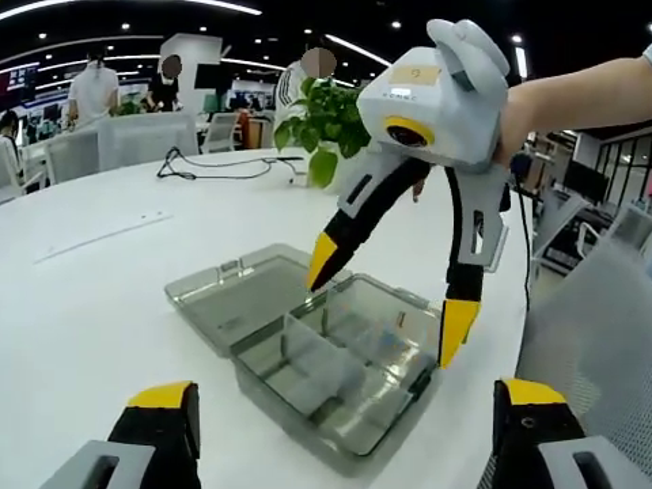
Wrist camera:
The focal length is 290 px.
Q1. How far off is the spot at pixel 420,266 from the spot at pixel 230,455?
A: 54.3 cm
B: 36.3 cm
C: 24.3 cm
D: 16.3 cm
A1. B

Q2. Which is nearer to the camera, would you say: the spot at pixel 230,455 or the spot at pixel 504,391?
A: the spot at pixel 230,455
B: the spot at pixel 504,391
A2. B

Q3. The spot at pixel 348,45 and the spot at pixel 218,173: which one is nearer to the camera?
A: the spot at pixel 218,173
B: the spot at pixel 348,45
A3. A

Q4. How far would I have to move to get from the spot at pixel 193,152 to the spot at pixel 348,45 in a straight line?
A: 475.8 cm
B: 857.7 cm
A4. A

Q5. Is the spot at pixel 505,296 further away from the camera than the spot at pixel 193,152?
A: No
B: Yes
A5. A

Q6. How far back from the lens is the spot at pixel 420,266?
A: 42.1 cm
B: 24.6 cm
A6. A

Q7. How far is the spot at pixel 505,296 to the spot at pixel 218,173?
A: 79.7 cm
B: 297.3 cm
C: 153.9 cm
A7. A

